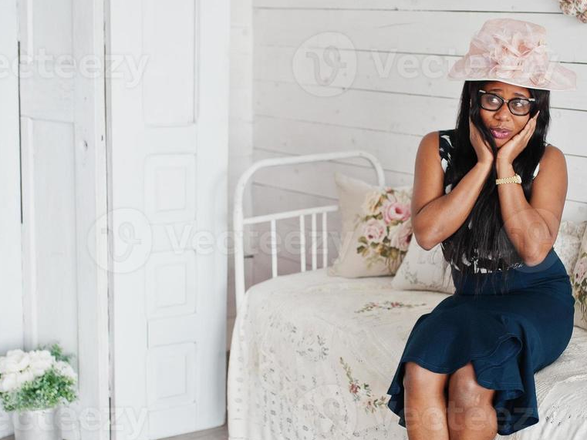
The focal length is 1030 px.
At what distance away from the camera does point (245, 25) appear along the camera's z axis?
13.3ft

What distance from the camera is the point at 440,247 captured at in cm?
298

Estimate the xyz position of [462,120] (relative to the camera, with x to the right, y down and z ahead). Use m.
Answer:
(0.41, -0.24, 2.52)

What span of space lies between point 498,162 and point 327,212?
1.35m

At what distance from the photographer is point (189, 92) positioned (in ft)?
10.3

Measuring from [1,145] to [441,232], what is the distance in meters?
1.43

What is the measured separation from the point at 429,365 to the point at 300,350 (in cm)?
68

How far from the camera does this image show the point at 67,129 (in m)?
3.09

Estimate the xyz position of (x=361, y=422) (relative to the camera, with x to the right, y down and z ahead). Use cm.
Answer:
(18, 54, 274)

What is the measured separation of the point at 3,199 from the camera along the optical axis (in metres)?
3.18

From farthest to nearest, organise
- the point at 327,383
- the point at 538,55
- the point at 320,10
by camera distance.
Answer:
the point at 320,10, the point at 327,383, the point at 538,55

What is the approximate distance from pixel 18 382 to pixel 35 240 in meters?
0.46

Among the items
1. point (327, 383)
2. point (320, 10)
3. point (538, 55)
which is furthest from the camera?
point (320, 10)

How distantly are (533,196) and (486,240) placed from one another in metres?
0.15

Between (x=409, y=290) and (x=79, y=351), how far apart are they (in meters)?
1.02

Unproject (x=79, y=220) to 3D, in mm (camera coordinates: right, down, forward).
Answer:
(-628, 4, 3116)

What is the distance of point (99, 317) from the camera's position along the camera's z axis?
3.11 meters

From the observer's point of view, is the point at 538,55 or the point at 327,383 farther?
the point at 327,383

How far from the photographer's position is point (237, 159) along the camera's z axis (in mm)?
4097

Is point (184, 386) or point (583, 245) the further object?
point (184, 386)

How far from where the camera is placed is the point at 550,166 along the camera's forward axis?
2.44 meters

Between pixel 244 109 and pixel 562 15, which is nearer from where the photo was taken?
pixel 562 15

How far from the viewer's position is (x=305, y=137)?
12.6 ft
